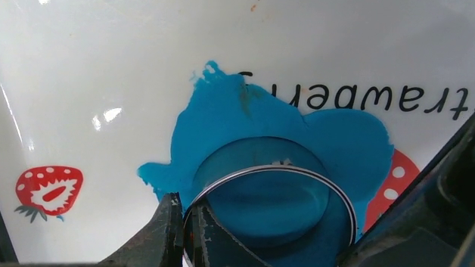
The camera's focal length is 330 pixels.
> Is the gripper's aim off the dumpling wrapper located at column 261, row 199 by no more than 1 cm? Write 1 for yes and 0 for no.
0
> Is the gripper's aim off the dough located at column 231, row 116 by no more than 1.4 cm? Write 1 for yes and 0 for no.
0
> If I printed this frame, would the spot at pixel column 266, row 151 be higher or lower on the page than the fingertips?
higher
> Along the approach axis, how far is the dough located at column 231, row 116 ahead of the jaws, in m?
0.026 m
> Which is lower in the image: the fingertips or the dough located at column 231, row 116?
the fingertips
